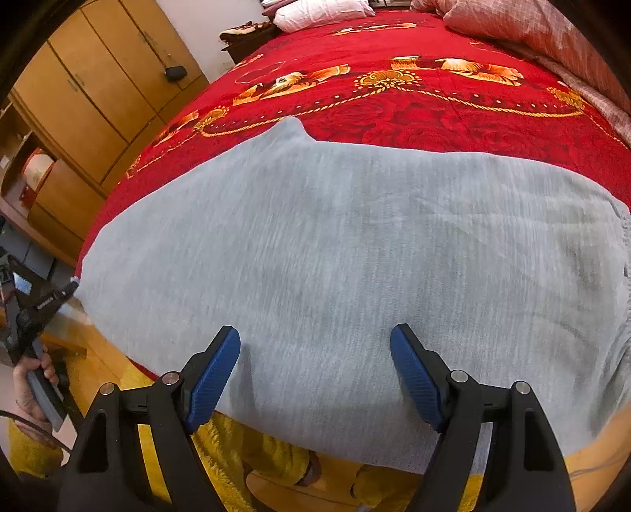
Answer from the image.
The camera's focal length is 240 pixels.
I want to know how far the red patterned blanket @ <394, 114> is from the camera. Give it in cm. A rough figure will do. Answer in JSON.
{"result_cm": 18}
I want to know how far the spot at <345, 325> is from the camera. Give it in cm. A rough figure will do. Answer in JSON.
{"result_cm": 12}
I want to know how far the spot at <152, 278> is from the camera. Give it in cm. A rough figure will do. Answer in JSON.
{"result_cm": 18}
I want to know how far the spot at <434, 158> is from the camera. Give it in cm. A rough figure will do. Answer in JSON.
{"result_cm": 13}
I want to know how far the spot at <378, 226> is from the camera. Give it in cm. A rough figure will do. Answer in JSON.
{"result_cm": 13}
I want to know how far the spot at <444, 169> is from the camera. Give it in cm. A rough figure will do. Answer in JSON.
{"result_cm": 12}
